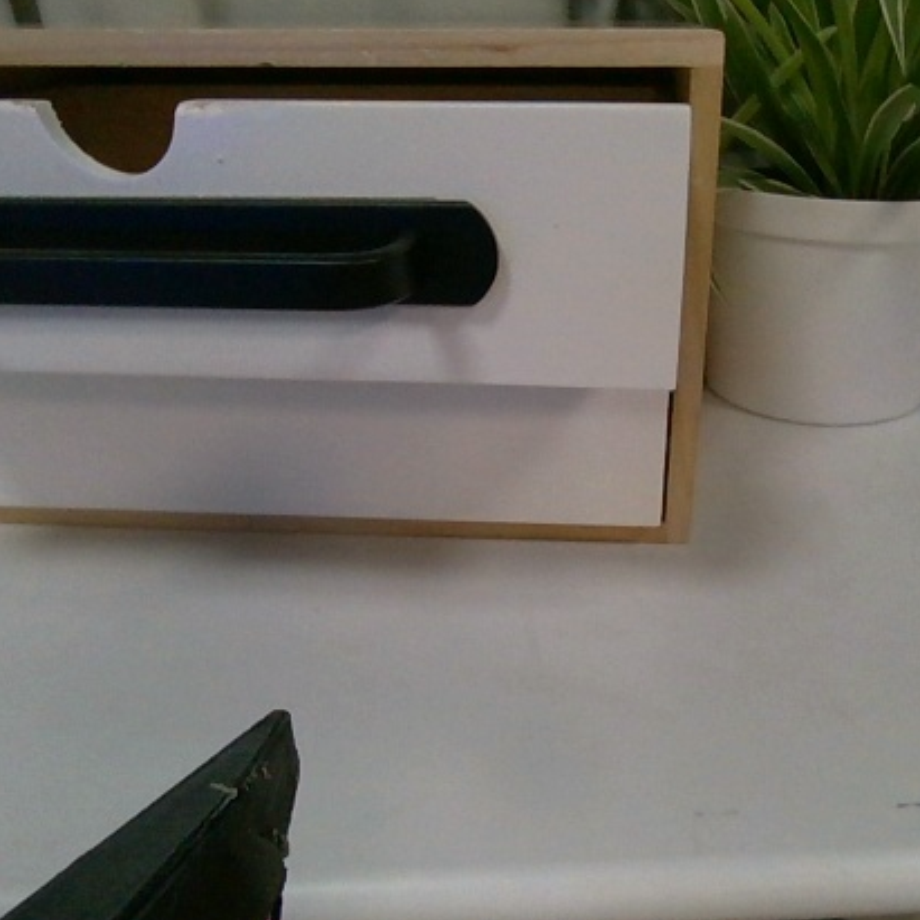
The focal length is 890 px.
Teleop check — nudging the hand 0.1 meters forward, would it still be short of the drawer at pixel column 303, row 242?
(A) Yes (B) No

A

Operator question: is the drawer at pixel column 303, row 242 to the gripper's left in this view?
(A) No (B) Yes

B

